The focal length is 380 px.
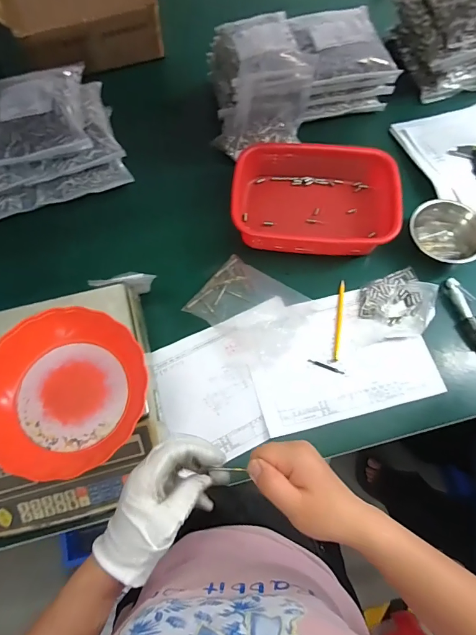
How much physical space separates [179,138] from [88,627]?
3.194 feet

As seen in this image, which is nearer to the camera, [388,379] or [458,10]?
[388,379]

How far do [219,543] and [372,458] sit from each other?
2.953 ft

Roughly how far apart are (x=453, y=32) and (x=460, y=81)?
98 mm

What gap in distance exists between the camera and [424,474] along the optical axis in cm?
111.5

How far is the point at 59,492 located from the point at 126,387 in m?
0.17

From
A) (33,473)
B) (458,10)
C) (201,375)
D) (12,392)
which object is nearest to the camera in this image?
(33,473)

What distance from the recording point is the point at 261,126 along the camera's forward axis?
0.79m

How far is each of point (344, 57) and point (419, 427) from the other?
2.224ft

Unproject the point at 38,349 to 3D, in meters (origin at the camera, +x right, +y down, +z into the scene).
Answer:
(-0.262, 0.043, 0.491)

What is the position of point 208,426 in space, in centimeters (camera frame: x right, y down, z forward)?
(-4.7, 17.2, 58.9)

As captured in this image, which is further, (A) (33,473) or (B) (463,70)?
(B) (463,70)

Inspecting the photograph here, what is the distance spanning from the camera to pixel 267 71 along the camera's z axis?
69.0cm

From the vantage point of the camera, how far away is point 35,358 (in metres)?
0.49

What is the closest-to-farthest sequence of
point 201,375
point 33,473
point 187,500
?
point 187,500 → point 33,473 → point 201,375

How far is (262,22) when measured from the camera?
743 millimetres

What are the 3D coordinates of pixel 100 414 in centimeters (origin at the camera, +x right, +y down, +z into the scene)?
(-18.0, 12.7, 48.6)

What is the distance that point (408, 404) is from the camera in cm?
60.7

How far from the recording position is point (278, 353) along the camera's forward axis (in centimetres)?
64.1

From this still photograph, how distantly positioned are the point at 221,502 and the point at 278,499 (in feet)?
0.71

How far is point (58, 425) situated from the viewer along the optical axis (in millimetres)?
473

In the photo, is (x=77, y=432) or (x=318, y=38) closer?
(x=77, y=432)

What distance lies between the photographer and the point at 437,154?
763 millimetres
